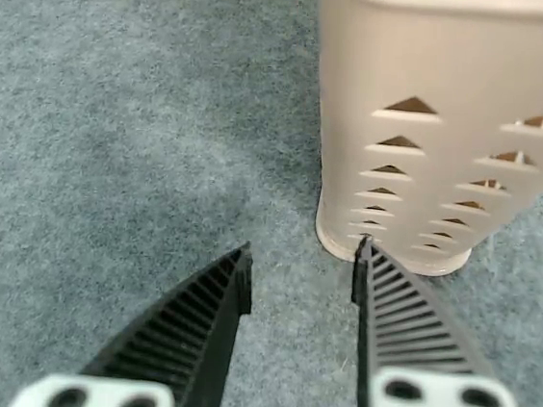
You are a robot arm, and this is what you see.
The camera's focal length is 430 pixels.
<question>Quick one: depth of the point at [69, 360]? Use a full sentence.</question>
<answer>Relative to the camera, the point at [69, 360] sits at a depth of 0.195 m.</answer>
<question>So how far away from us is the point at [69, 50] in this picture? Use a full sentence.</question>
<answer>The camera's distance to the point at [69, 50] comes out to 0.268 m.</answer>
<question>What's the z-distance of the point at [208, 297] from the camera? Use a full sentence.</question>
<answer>The point at [208, 297] appears at a camera distance of 0.113 m.</answer>
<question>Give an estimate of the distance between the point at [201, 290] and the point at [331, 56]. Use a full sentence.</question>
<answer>Going straight from the point at [201, 290] to the point at [331, 56] covers 0.066 m.</answer>
